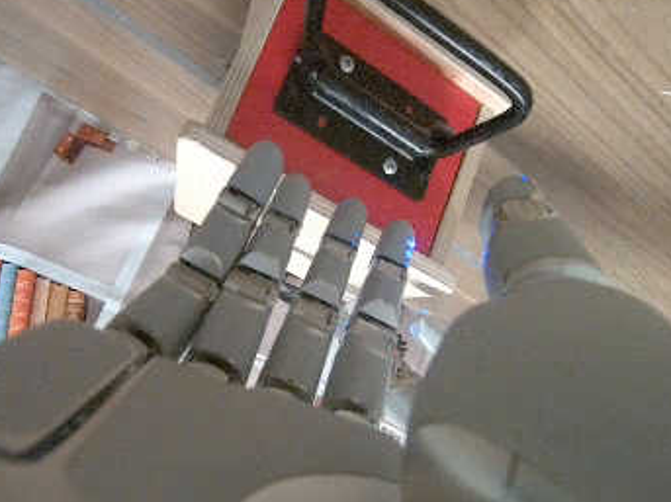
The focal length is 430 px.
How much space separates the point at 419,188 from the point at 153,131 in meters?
0.408

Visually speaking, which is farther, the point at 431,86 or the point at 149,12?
the point at 149,12

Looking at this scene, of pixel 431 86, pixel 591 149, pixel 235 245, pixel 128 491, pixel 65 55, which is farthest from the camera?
pixel 65 55

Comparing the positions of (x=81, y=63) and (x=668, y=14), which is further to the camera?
(x=81, y=63)

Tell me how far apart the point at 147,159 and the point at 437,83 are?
1.536ft

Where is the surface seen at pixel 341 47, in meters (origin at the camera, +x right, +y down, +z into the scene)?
(0.002, -0.087, 0.212)

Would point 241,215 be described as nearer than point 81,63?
Yes

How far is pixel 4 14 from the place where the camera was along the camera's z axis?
1.322 feet

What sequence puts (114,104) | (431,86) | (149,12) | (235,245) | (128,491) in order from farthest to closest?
(114,104), (149,12), (431,86), (235,245), (128,491)

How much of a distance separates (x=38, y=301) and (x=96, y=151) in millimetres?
193

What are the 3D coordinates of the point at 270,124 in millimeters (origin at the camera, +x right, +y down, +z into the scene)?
(-30, -53, 202)

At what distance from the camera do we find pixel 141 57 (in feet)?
1.231

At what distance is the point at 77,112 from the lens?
0.553 metres

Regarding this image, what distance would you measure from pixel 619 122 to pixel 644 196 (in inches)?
2.68

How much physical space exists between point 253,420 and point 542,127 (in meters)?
0.256

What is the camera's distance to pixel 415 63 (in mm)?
230

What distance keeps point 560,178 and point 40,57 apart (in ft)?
1.672

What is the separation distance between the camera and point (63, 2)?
34.5 centimetres

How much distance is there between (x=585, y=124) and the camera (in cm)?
24.9

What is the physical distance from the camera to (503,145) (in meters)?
0.292

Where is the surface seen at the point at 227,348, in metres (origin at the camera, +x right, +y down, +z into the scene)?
(-0.025, 0.021, 0.096)

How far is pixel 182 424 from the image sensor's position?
0.194ft

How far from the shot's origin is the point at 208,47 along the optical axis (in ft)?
1.063
